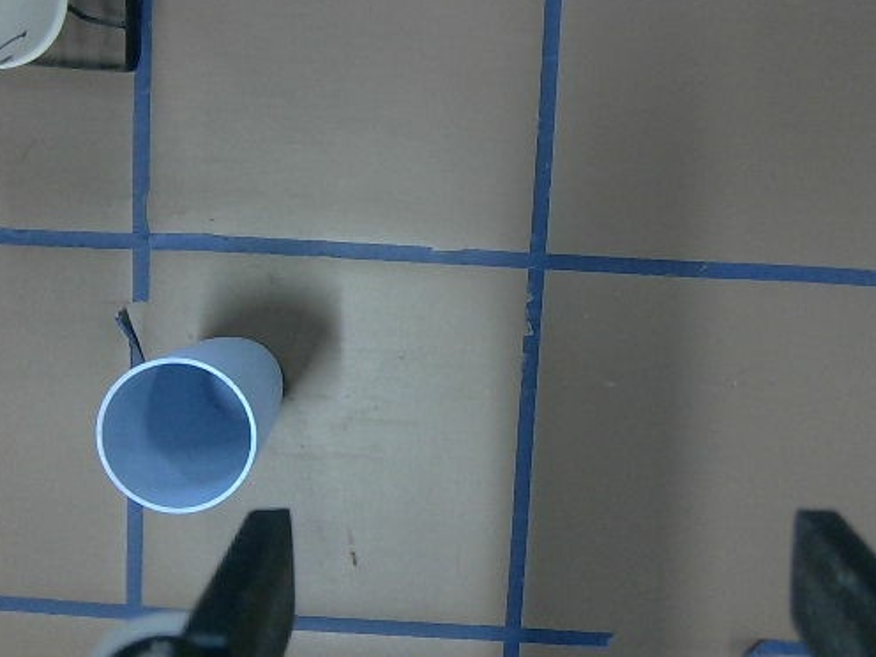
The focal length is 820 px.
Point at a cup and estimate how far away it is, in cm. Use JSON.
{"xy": [182, 426], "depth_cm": 47.2}
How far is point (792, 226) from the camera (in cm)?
49.4
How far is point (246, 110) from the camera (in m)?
0.491
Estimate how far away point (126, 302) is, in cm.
50.3
